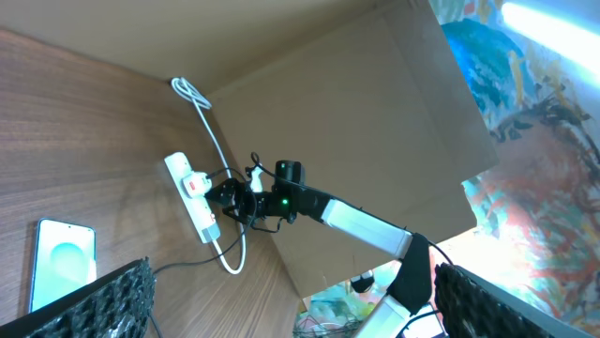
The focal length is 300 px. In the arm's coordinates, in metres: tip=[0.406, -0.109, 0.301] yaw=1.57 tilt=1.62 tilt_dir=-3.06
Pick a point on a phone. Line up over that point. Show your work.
Phone: at (62, 268)
Where the gripper would land: below the image
Offset right in the image ≈ 0.015 m
Offset up in the image ≈ 0.202 m
Image right, in the arm's axes = (cos(yaw), sin(yaw)) = (cos(1.57), sin(1.57)) = (0.001, 1.000)
Image up, in the arm's axes = (-sin(yaw), cos(yaw)) = (-1.000, 0.001)
Move = offset right · image right + offset up · image up = 0.015 · (0.001, 1.000) + 0.202 · (-1.000, 0.001) = (-0.202, 0.015) m
New position = tip + move = (0.406, -0.109) + (-0.202, 0.015) = (0.204, -0.094) m
Distance to move = √((-0.202)² + 0.015²) = 0.203 m
Lined up before moving (within 0.02 m)? 0.203 ≥ 0.02, so no
